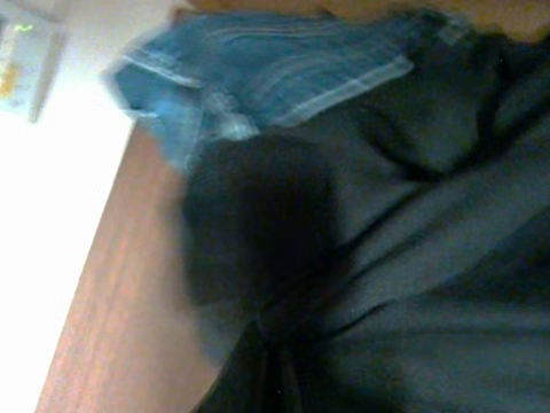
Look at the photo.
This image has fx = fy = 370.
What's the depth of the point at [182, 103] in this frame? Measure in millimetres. 263
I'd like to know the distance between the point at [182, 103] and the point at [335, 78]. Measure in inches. 4.3
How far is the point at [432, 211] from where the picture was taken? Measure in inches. 8.7
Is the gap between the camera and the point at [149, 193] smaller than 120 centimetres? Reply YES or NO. YES
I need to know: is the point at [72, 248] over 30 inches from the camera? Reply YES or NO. NO
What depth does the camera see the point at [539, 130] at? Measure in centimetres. 21.6
